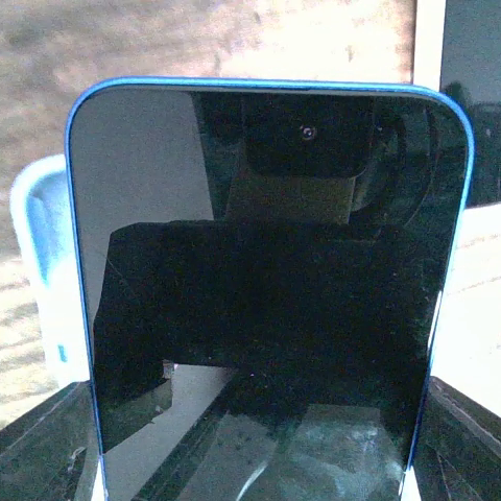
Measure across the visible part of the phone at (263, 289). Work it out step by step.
Real size ~ 7.0 cm
Edge pixels: (81, 288), (441, 291)
Apparent size = sqrt((441 - 81)**2 + (291 - 288)**2) = 360 px
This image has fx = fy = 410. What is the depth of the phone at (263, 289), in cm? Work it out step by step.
Depth = focal length * real size / apparent size = 410 * 7.0 / 360 = 8.0 cm
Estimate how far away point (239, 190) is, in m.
0.075
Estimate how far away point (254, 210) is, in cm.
7.6
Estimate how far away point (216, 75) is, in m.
0.126
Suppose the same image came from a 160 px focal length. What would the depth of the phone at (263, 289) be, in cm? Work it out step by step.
Depth = focal length * real size / apparent size = 160 * 7.0 / 360 = 3.1 cm
